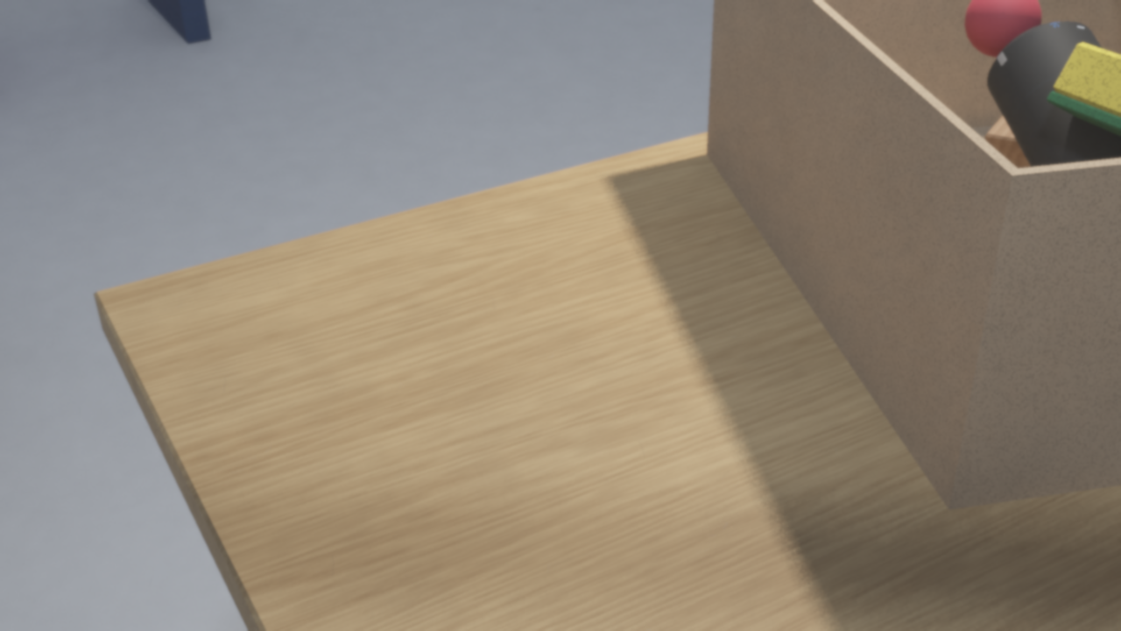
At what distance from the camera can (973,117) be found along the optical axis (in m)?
0.933

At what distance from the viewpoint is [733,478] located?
0.602 m

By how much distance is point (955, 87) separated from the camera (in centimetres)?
91.7

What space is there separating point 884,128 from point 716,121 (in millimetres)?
283

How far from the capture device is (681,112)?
2632 mm

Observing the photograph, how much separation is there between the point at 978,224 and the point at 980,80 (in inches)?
17.32

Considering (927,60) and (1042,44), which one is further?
(927,60)

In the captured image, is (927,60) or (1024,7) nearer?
(1024,7)

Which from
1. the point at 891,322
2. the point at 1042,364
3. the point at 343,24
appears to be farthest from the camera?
the point at 343,24

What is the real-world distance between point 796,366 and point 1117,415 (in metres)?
0.168

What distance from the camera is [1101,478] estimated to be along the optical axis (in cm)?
58.7

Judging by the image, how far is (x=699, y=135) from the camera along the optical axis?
37.11 inches

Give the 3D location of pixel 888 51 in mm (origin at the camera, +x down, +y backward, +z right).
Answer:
(-188, -892, 233)

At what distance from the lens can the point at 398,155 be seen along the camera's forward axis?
2475 mm

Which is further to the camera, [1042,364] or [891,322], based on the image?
[891,322]

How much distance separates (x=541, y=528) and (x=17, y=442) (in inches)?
53.20

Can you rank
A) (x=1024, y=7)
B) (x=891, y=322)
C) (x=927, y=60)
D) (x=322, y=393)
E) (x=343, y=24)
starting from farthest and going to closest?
(x=343, y=24) → (x=927, y=60) → (x=1024, y=7) → (x=322, y=393) → (x=891, y=322)

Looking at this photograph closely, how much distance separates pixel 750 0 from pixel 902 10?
0.159 m

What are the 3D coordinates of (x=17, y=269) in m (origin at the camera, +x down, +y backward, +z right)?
(-0.077, -2.114, -0.913)

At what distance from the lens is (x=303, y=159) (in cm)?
246.6

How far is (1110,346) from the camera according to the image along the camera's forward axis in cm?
54.5

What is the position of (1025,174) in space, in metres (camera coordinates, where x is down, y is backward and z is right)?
(-0.055, -0.491, 0.182)
